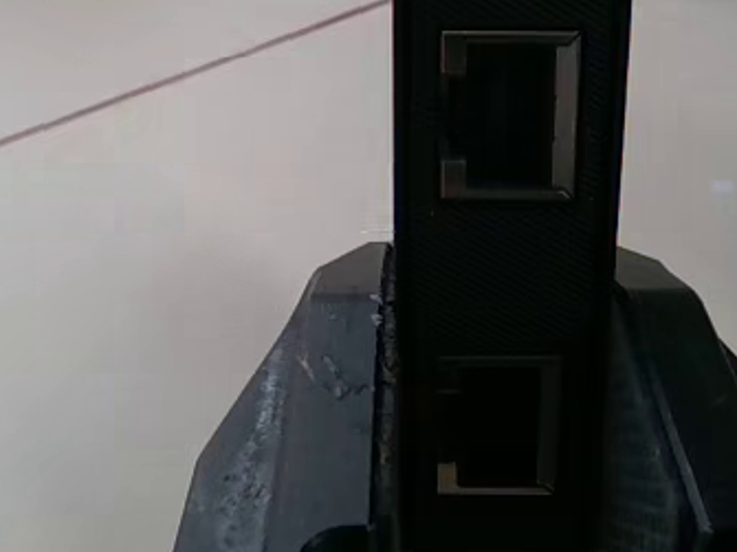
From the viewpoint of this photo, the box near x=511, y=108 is 2.9 in away.
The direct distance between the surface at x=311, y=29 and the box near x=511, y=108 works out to 7.8 in.
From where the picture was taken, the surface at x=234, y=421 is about 2.7 in away.
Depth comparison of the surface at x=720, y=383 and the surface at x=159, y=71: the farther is the surface at x=159, y=71.
